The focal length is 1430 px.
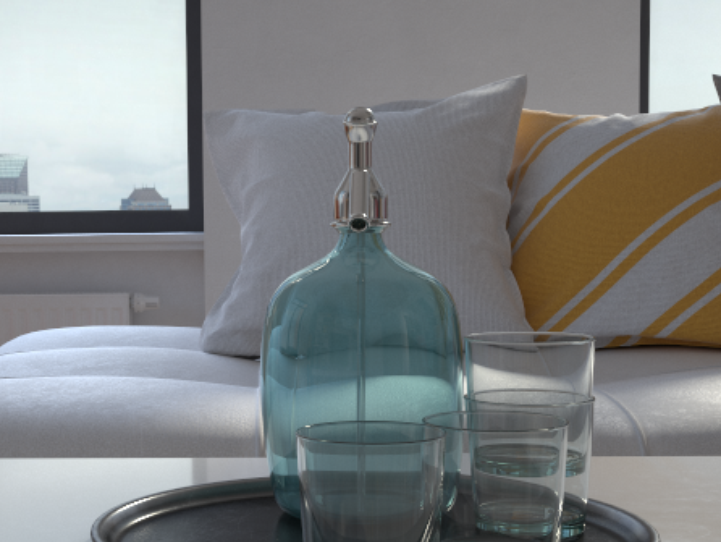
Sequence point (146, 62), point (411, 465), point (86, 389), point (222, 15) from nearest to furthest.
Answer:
point (411, 465)
point (86, 389)
point (222, 15)
point (146, 62)

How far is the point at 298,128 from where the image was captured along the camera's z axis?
2.32 m

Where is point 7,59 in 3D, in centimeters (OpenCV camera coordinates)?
(-94, -57, 377)

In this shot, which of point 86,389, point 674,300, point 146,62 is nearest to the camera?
point 86,389

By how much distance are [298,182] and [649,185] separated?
52 cm

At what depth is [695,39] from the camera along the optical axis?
388 cm

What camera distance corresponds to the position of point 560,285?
7.20ft

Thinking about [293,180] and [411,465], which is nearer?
[411,465]

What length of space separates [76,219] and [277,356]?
2861 mm

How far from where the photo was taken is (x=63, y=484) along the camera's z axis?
40.8 inches

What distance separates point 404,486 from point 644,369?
1356 millimetres

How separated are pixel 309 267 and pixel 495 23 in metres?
2.55

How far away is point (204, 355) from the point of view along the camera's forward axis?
84.4 inches

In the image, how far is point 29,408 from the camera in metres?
1.60

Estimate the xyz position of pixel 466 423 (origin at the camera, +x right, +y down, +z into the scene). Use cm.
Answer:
(6, 9, 82)

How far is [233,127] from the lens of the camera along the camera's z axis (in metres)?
2.43

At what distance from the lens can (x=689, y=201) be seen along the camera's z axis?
2.18 metres

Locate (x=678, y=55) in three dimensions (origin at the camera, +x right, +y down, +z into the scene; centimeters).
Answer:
(81, -55, 388)

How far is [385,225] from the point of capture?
0.92 metres

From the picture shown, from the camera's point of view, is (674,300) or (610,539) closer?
(610,539)

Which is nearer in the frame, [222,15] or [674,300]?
[674,300]

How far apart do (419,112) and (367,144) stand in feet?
4.57

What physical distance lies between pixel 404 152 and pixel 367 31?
1.19 metres
